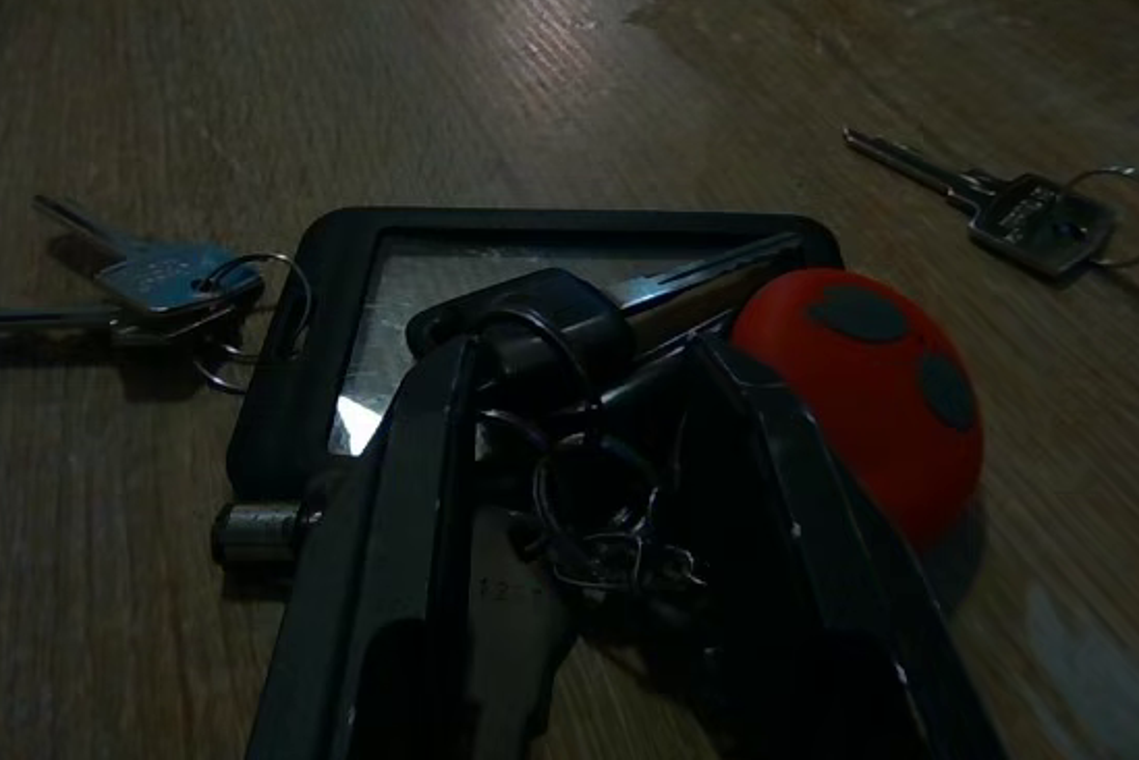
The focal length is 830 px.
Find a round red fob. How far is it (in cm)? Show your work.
Pixel: (882, 381)
Opposite edges: (784, 275), (974, 489)
Span in the image = √((974 − 784)² + (489 − 275)²) = 286 px
True span ≈ 3.9 cm
Depth = focal length × true span / span in the image = 830 × 3.9 / 286 = 11.3 cm
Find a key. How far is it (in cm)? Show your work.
Pixel: (1048, 229)
Opposite edges: (844, 131), (1099, 253)
Span in the image = √((1099 − 844)² + (253 − 131)²) = 283 px
True span ≈ 6.0 cm
Depth = focal length × true span / span in the image = 830 × 6.0 / 283 = 17.6 cm
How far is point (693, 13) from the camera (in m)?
0.25
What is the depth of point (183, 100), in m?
0.22
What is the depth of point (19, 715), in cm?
11.6
